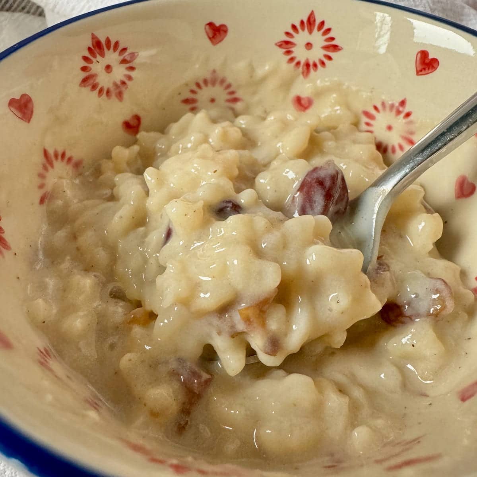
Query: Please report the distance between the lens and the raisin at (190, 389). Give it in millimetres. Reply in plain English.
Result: The estimated depth of the raisin at (190, 389) from the camera is 199mm.
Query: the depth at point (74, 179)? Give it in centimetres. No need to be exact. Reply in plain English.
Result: In this image, the depth of point (74, 179) is roughly 24cm.
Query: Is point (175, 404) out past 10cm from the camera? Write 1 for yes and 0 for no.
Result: 1
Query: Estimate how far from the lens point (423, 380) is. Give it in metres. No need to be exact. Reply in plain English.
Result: In camera coordinates, point (423, 380) has a depth of 0.21m.
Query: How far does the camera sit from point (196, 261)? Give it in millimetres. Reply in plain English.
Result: The camera sees point (196, 261) at a depth of 201mm.
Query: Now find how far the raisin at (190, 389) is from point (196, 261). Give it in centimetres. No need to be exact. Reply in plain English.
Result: As the crow flies, point (196, 261) to the raisin at (190, 389) is 3cm.
